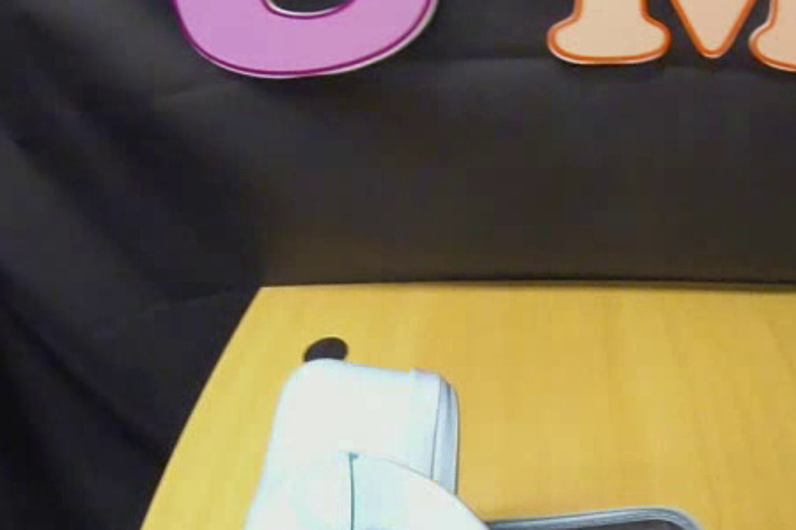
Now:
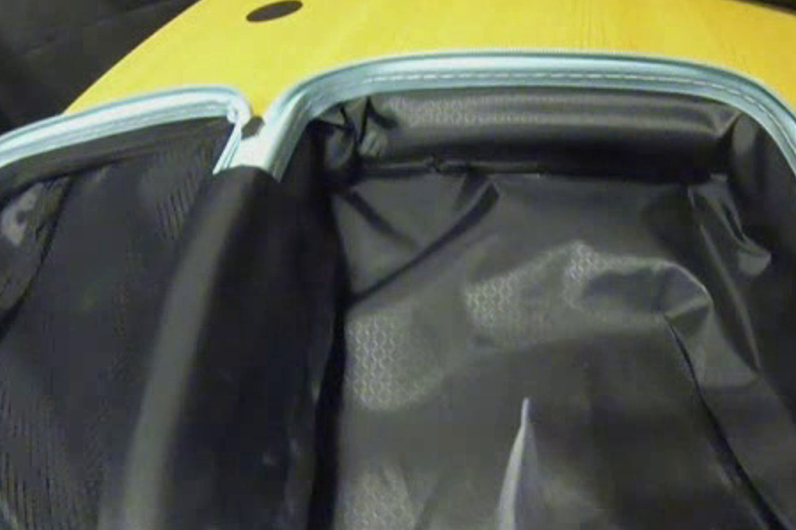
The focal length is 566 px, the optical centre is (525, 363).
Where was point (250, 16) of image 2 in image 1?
[308, 352]
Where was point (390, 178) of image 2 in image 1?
out of view
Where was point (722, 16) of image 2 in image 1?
[683, 316]
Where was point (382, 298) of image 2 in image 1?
out of view
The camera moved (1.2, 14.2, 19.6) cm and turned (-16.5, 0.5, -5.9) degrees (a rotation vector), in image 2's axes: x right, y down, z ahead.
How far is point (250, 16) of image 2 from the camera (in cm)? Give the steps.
In image 1: (308, 352)
Lens distortion: too large to triangulate
Depth by eye ≈ 38.2 cm
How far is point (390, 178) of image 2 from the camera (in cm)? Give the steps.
In image 1: out of view, so can't triangulate
Depth by eye ≈ 24.0 cm
